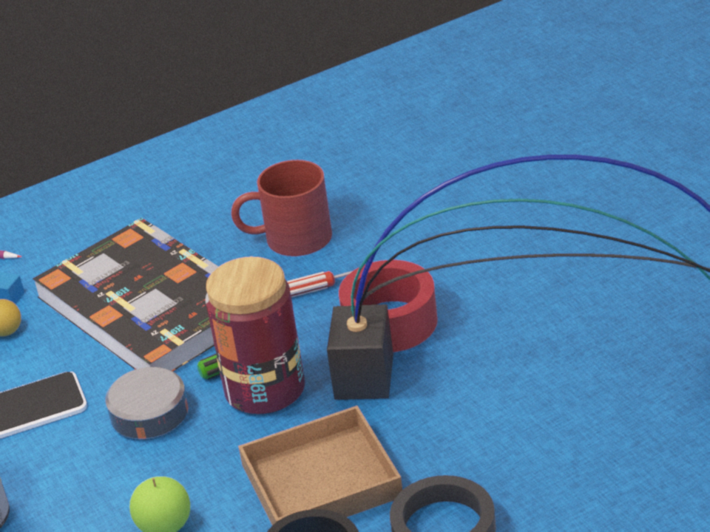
Q1. How far back from the lens is the book?
A1. 1.98 metres

Q2. How long is the jar near 254,335 from one end to the other?
A2. 0.17 metres

Q3. Across, is the mug bigger than 0.09 metres?
A3. yes

Q4. How wide does the hand have to open to take the can?
A4. 0.08 metres

Q5. what is distance between the jar near 254,335 and the mug near 290,208
A5. 0.29 metres

Q6. Exceeds 0.06 metres in width: the jar near 254,335?
A6. yes

Q7. Find the real distance, not the image one, between the book near 135,296 and the can near 146,403.
A7. 0.20 metres

Q8. Tell me the distance from the viewpoint to the can.
A8. 1.81 metres

